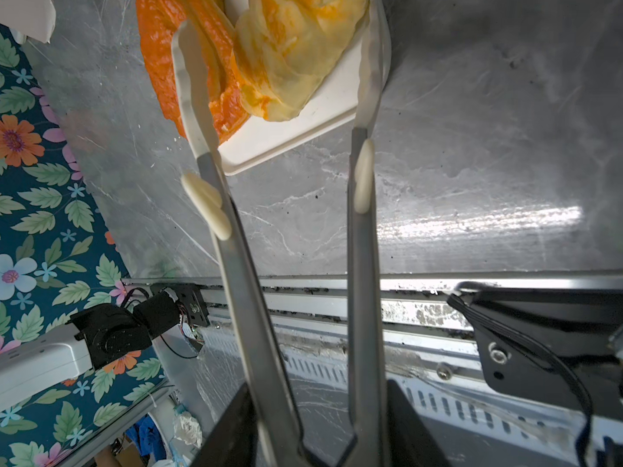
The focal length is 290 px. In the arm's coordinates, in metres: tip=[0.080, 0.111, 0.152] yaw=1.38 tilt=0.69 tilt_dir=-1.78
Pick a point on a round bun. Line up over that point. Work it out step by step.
Round bun: pixel (288, 44)
Where the gripper would land: (452, 230)
Error right in the picture: about -0.087 m
Error up in the picture: about 0.101 m
Picture right, in the arm's axes = (cos(yaw), sin(yaw)) = (cos(1.38), sin(1.38)) = (0.190, 0.982)
Picture up, in the arm's axes = (-sin(yaw), cos(yaw)) = (-0.982, 0.190)
Move = error right * picture right + error up * picture up = -0.087 * (0.190, 0.982) + 0.101 * (-0.982, 0.190) = (-0.116, -0.066) m
Goal = tip + move = (0.080, 0.111) + (-0.116, -0.066) = (-0.036, 0.045) m
Distance to move = sqrt((-0.116)^2 + (-0.066)^2) = 0.133 m
Lined up before moving (within 0.02 m)? 0.133 >= 0.02, so no
